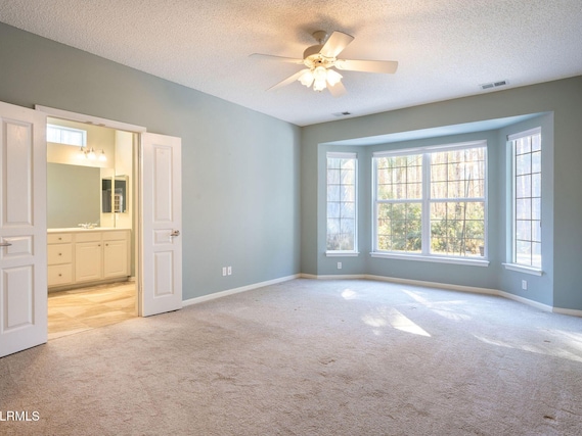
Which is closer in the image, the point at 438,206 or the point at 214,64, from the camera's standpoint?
the point at 214,64

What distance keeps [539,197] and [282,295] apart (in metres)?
3.67

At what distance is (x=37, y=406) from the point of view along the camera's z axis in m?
2.23

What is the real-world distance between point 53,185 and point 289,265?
427 centimetres

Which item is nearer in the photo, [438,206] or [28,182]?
[28,182]

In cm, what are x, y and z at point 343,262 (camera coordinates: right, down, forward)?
(96, 83, 668)

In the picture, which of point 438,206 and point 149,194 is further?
point 438,206

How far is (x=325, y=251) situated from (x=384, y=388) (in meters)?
4.20

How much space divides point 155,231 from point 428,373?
3.21 m

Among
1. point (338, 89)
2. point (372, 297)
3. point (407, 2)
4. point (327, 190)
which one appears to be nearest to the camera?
point (407, 2)

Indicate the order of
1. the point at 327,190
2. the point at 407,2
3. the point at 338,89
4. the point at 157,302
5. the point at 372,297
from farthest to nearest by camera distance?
the point at 327,190 > the point at 372,297 > the point at 157,302 > the point at 338,89 > the point at 407,2

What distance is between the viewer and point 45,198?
3.28m

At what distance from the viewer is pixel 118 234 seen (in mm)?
6234

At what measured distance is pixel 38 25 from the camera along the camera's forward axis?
10.4 ft

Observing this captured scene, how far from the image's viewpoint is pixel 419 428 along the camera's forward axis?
204cm

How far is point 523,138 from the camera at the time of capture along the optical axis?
5.06 m

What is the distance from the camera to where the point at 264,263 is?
5.99 m

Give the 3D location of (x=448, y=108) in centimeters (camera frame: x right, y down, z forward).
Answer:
(227, -158, 527)

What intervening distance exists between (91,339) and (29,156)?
1.77 m

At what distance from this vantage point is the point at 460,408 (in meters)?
2.24

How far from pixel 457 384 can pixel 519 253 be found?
3.39 m

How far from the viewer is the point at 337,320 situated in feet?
13.4

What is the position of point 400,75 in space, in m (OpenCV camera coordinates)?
(1.29, -1.68, 4.29)
